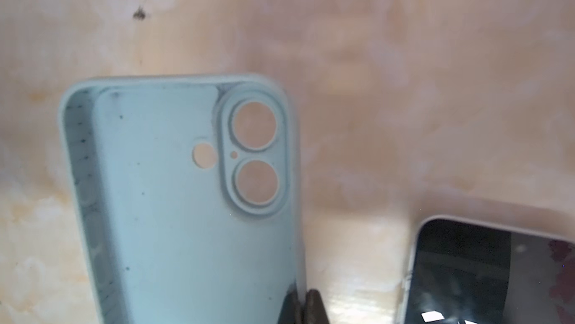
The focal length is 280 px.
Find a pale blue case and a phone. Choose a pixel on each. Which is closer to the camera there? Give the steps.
Pale blue case: at (197, 261), depth ≈ 10.0 cm
Phone: at (494, 303), depth ≈ 12.6 cm
Depths: 10.0 < 12.6
Closer to the camera: pale blue case
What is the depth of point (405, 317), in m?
0.134
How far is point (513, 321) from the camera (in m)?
0.125
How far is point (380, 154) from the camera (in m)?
0.138
